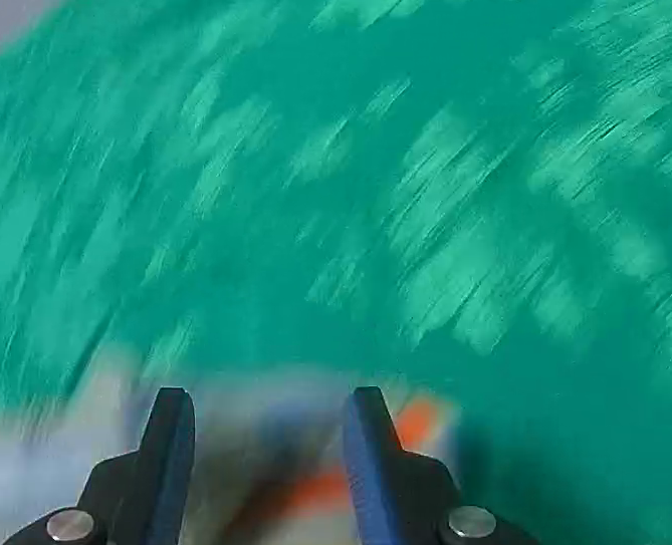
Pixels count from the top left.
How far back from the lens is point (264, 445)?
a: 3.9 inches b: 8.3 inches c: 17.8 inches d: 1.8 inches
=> b
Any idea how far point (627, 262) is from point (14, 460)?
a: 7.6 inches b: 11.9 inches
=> b
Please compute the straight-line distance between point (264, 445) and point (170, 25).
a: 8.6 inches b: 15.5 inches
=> b
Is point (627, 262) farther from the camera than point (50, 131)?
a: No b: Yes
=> a
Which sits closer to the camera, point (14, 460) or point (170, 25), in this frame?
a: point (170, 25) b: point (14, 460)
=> b
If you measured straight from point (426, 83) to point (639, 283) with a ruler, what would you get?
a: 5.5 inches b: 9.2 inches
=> a
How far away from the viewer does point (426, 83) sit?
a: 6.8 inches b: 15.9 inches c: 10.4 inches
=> c
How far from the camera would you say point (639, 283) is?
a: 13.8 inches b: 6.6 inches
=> b
